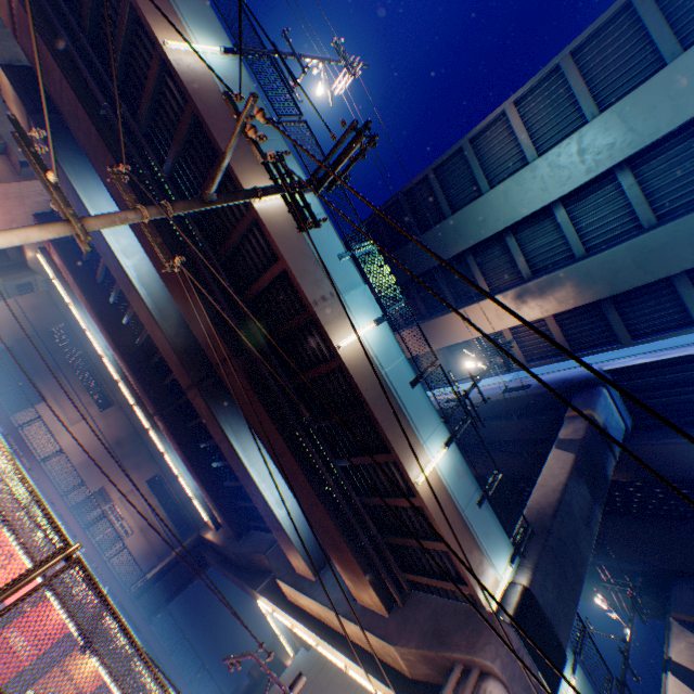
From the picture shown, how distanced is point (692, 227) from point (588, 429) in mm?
10077

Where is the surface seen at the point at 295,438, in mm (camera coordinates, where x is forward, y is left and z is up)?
(12820, 1903, -3385)

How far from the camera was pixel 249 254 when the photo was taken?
12.0m

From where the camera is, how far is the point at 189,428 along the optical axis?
2597 cm

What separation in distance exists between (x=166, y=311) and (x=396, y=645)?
16.4 meters

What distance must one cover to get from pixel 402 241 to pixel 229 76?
53.4 ft

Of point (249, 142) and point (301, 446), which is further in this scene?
point (301, 446)

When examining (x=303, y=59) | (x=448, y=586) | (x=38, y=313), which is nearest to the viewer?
(x=448, y=586)

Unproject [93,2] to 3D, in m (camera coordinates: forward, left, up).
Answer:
(11.21, 8.18, 11.12)

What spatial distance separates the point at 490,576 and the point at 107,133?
19999mm

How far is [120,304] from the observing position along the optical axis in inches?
992

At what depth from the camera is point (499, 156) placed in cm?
1900

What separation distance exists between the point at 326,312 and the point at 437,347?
53.1ft

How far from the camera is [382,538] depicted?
1354 cm

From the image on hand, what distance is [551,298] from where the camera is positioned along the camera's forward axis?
1886cm

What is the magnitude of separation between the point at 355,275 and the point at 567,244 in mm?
13768

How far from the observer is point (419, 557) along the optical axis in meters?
13.2

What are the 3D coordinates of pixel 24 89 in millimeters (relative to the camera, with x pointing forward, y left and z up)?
(15562, 14468, 11550)

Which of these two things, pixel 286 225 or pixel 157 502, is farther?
pixel 157 502

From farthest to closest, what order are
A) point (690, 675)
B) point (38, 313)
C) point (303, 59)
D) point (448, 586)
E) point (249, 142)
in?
1. point (38, 313)
2. point (690, 675)
3. point (303, 59)
4. point (448, 586)
5. point (249, 142)

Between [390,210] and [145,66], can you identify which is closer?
[145,66]

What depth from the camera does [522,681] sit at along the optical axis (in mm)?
10336

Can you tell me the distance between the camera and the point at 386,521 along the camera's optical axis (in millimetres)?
13328
